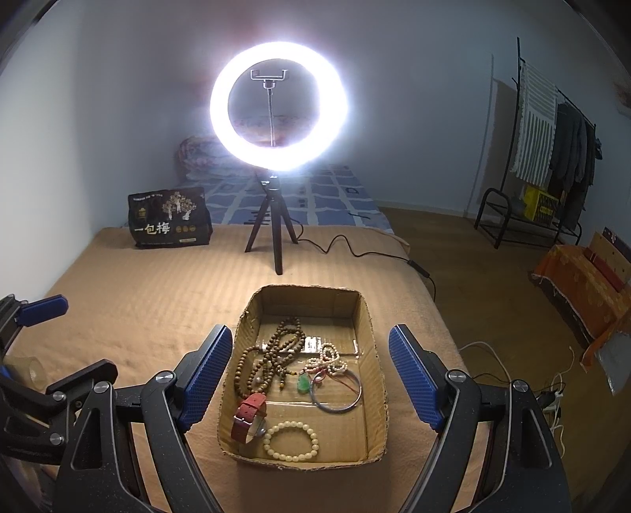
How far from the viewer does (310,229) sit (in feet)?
2.255

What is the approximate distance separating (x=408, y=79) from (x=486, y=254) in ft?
4.344

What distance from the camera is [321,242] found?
0.633 meters

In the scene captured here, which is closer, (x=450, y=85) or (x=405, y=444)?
(x=405, y=444)

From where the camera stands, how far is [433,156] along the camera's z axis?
1.574 meters

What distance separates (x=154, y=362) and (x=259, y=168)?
41.0 cm

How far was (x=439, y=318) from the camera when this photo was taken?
0.424 metres

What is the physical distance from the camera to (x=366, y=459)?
0.687 feet

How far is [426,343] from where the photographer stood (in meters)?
0.366

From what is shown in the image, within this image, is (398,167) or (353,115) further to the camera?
(398,167)

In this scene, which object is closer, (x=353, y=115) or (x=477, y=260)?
(x=477, y=260)

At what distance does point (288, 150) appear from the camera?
1.408 feet

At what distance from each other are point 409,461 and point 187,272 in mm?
538

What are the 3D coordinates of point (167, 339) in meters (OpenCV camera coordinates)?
(-0.240, 0.128, 0.340)

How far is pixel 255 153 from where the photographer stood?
0.438 metres

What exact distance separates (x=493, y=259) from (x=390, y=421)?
1496mm

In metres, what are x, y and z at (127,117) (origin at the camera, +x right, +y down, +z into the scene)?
(-0.719, -0.571, 0.619)

